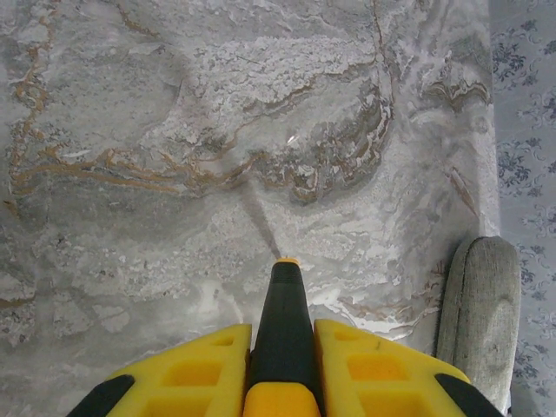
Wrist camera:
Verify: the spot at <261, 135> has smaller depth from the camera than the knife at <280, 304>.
No
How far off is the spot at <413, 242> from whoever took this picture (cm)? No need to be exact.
26 cm
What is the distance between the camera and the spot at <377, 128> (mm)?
233 mm
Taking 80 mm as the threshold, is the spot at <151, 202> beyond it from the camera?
Yes
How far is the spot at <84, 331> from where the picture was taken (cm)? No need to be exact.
15 cm
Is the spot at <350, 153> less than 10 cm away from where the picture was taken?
No
